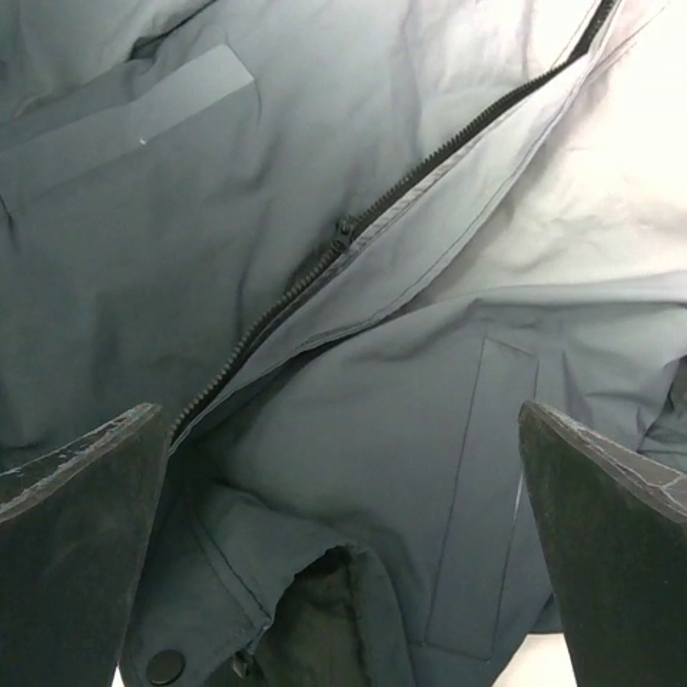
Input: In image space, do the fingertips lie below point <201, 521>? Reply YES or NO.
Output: NO
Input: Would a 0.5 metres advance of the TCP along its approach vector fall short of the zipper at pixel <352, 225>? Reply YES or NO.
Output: NO
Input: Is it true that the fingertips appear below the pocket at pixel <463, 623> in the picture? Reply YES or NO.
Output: NO
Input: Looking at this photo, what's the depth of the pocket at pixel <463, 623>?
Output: approx. 0.28 metres
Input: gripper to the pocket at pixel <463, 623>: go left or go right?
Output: right
